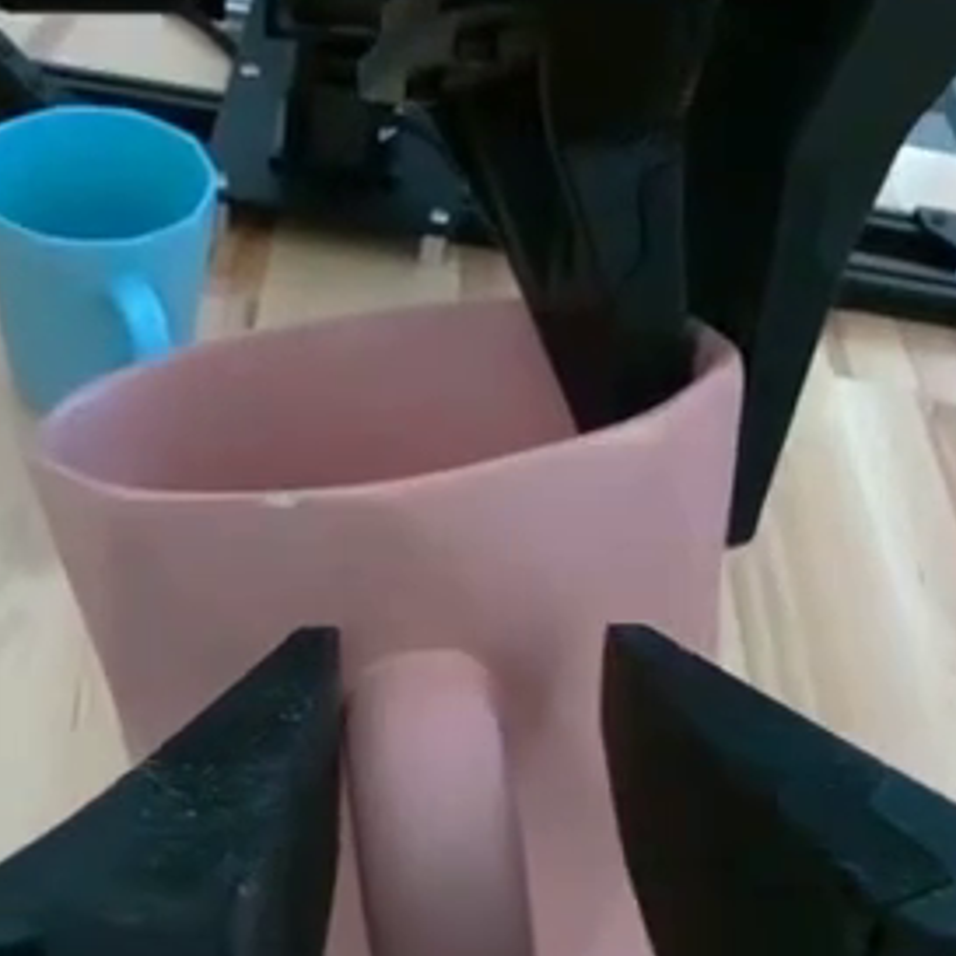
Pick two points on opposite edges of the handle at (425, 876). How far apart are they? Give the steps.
True span: about 1.4 cm
Edges: (363, 886), (522, 862)
Span in the image = sqrt((522 - 363)^2 + (886 - 862)^2) = 161 px
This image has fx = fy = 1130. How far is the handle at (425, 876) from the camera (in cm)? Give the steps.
Distance from the camera = focal length * true span / span in the image = 1130 * 1.4 / 161 = 9.8 cm
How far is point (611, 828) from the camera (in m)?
0.13
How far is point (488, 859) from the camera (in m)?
0.10
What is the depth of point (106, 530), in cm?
12.0
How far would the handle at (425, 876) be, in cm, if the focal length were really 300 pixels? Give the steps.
Distance from the camera = focal length * true span / span in the image = 300 * 1.4 / 161 = 2.6 cm
